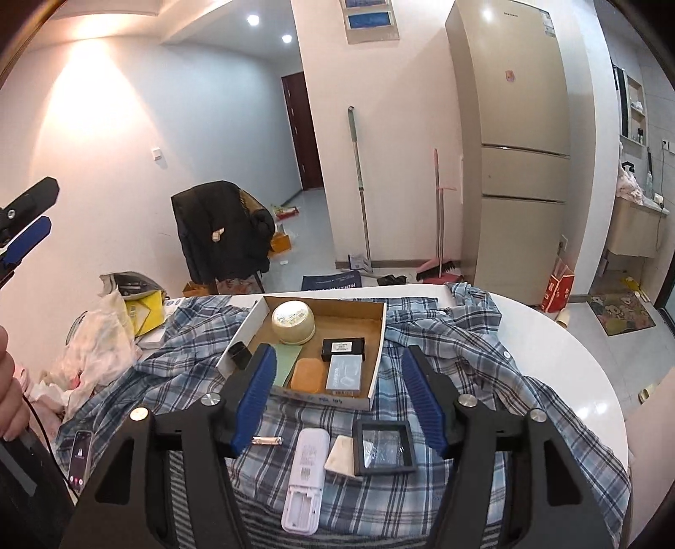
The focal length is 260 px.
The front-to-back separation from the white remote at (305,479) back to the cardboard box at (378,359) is 0.113 m.
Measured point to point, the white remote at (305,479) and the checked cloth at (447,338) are 0.269 m apart.
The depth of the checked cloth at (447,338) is 0.347 m.
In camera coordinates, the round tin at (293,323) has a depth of 0.407 m.
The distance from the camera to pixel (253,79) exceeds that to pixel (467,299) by 2.198 m.
